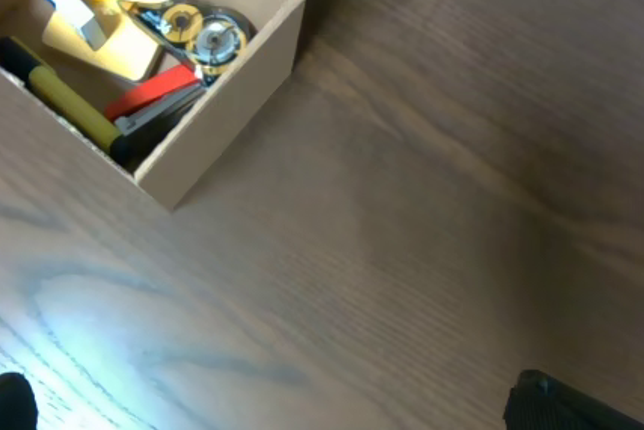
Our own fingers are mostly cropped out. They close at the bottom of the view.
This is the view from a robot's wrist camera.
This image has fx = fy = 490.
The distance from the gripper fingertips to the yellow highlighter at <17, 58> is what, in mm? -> Distance from the fingertips to the yellow highlighter at <17, 58>: 323 mm.
